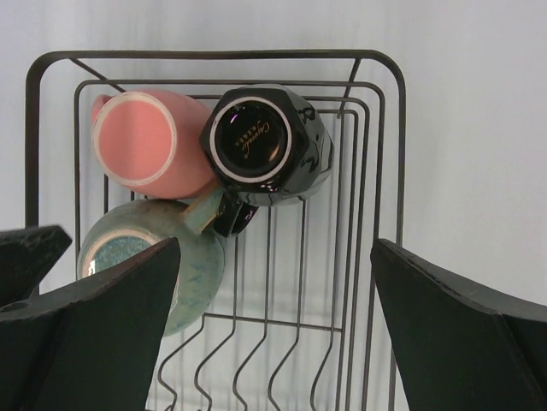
Q: If the robot finishes with the black cup at (267,143) and moves on to the pink mug at (147,130), is its sideways motion in the image to the left or right?
A: Left
Q: If you extend the line from the black cup at (267,143) through the pink mug at (147,130) beyond the pink mug at (147,130), does it keep heading right or left horizontally?
A: Left
